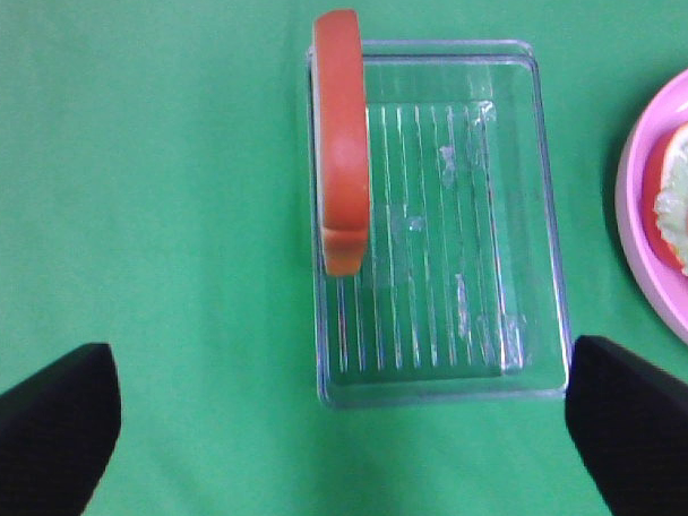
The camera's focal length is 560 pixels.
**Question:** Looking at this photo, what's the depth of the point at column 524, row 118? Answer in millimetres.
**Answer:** 329 millimetres

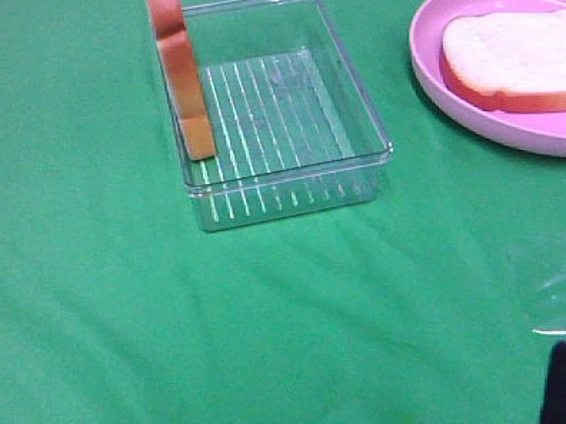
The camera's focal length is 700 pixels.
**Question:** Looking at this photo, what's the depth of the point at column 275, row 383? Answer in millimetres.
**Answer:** 390 millimetres

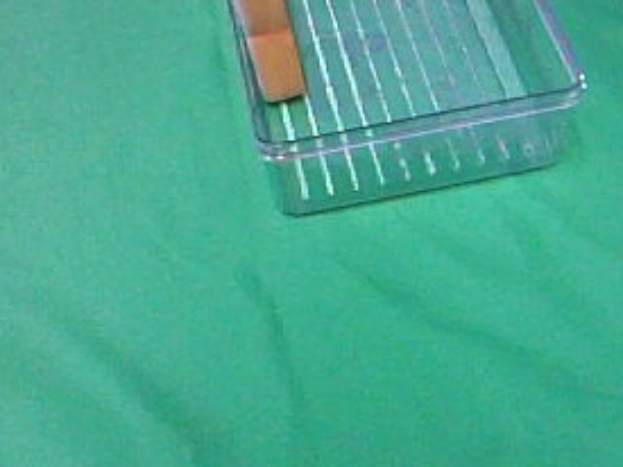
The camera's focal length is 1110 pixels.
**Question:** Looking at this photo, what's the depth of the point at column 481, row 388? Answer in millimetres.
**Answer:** 406 millimetres

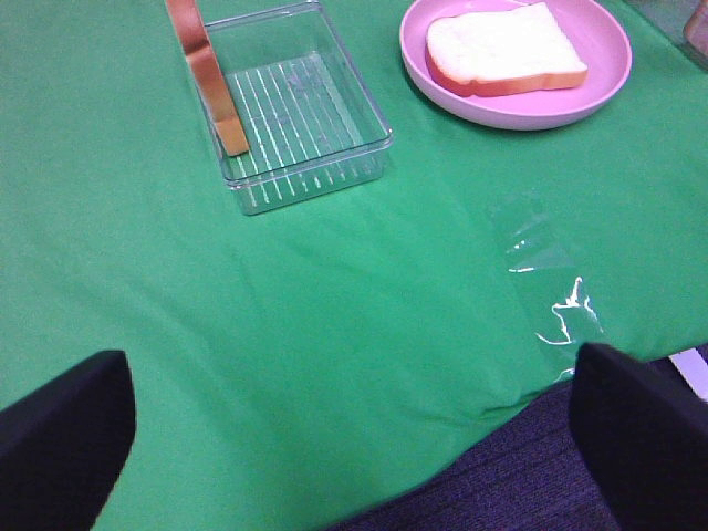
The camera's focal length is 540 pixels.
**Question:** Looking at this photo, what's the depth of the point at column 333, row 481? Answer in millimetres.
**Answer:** 327 millimetres

